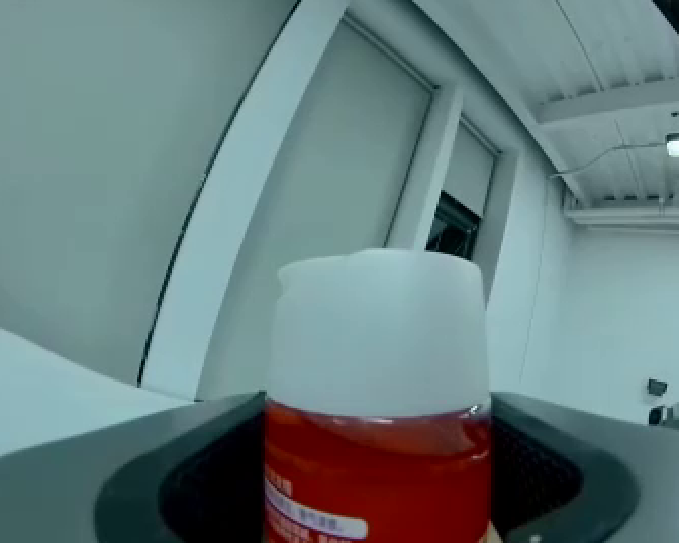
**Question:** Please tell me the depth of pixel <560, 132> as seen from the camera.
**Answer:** ~185.9 cm

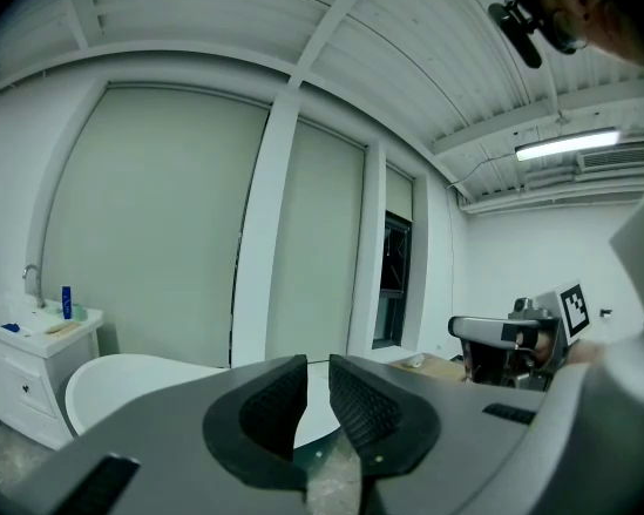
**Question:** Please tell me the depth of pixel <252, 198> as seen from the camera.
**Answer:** ~101.3 cm

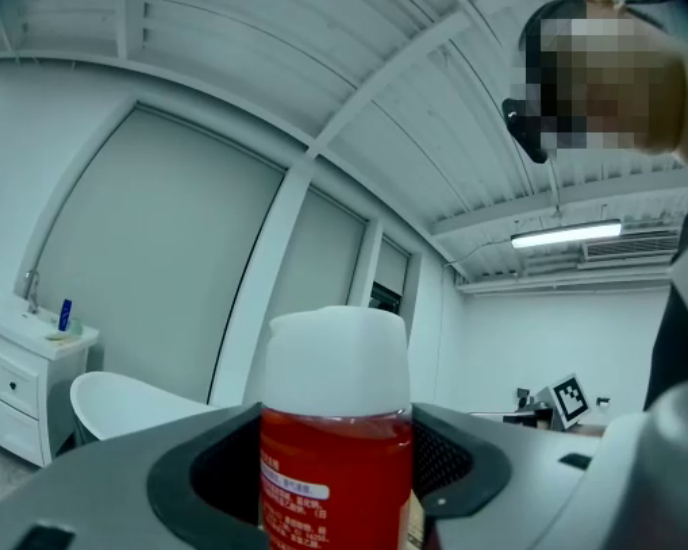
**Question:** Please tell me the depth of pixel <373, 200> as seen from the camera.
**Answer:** ~209.9 cm

